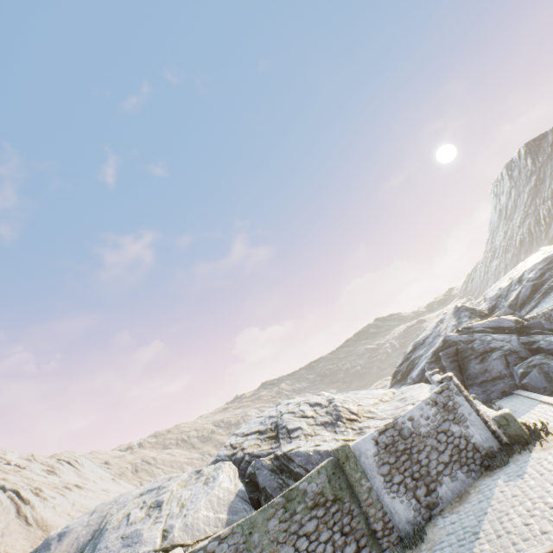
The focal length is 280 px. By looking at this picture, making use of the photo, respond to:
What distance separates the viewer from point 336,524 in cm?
898

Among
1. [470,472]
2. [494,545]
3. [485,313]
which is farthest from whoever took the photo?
[485,313]

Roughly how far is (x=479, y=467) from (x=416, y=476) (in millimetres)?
2616

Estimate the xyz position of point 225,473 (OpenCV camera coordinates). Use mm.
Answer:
(-2405, 9394, 13156)

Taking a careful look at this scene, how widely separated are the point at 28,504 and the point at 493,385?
44042 mm

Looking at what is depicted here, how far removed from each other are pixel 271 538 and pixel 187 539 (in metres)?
3.39

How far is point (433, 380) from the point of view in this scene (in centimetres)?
1673

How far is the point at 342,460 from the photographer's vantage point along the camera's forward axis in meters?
9.86

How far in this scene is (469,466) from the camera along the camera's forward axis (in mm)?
10391

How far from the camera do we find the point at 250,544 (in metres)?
8.47

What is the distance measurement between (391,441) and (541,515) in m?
4.24

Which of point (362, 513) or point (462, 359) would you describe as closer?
point (362, 513)

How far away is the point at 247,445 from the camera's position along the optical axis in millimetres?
17219

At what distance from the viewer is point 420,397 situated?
1752cm

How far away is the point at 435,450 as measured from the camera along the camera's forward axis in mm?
10539

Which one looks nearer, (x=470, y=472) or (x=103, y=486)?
(x=470, y=472)

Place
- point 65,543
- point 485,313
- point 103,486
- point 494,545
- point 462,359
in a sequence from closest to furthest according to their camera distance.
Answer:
point 494,545 → point 65,543 → point 462,359 → point 485,313 → point 103,486

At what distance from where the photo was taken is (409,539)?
8727mm

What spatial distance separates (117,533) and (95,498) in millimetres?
37135

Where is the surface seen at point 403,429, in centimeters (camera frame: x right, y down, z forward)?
(498, 600, 1081)

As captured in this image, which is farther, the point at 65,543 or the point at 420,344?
the point at 420,344

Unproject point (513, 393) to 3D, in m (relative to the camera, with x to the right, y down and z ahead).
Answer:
(14.46, 7.14, 16.86)

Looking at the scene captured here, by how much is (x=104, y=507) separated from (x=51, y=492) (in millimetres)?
28926
